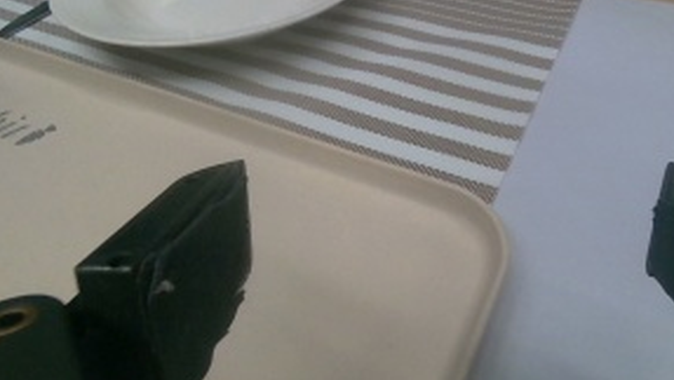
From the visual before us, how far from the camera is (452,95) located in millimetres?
280

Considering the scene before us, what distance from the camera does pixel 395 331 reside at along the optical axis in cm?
18.9

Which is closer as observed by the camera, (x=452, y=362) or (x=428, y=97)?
(x=452, y=362)

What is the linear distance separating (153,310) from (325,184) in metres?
0.177

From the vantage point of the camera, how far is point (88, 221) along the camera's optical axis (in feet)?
0.804

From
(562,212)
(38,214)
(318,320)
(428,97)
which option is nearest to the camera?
(318,320)

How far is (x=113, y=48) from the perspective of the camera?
0.352 m

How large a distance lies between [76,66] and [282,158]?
150mm

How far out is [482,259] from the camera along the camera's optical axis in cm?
20.3

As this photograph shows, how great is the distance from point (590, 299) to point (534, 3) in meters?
0.235

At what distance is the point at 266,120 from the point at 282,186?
0.179 feet

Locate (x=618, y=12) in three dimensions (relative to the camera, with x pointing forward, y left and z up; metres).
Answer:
(0.320, -0.191, 0.120)

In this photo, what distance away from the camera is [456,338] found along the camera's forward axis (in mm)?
183

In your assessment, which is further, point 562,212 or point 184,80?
point 184,80

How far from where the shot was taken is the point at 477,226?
0.690 ft

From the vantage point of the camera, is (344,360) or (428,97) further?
(428,97)

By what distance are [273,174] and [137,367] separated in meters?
0.184

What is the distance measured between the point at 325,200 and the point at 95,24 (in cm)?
18.6

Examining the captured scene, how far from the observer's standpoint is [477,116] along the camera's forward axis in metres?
0.266

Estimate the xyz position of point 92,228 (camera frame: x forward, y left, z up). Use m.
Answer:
(0.242, 0.107, -0.017)

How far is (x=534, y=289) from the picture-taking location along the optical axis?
0.639 feet

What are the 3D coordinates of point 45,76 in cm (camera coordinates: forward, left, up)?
(33.0, 17.6, 7.0)

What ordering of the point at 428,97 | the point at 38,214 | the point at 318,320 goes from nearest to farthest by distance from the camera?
the point at 318,320, the point at 38,214, the point at 428,97
